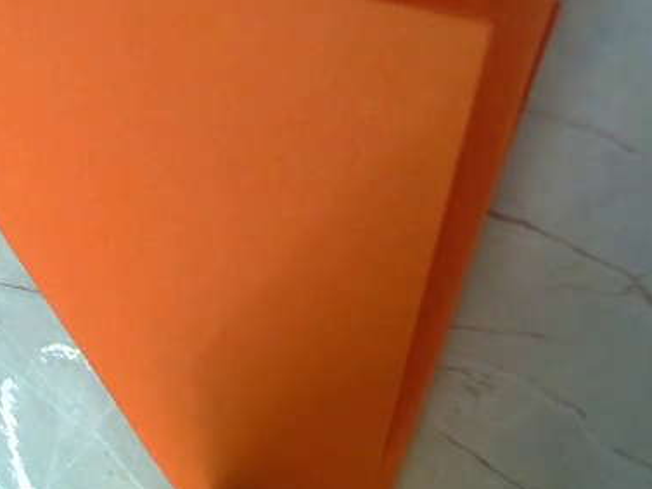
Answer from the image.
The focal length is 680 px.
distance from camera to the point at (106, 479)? approx. 0.098 m
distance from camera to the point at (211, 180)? approx. 0.067 m
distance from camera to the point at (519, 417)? approx. 0.066 m
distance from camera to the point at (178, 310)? approx. 0.075 m
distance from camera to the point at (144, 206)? approx. 0.071 m
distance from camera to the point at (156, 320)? approx. 0.078 m
